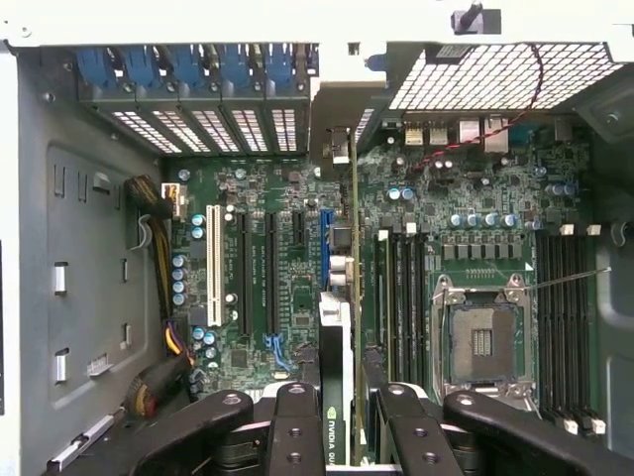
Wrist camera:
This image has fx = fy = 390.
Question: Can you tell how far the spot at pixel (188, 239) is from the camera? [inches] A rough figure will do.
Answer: about 11 in

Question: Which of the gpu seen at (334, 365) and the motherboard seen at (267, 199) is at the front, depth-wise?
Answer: the gpu

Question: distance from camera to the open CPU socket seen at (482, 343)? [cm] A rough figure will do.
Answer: about 29 cm

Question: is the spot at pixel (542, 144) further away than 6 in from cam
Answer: yep

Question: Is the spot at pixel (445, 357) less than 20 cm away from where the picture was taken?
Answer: nope

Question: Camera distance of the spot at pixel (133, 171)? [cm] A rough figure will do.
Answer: about 24 cm

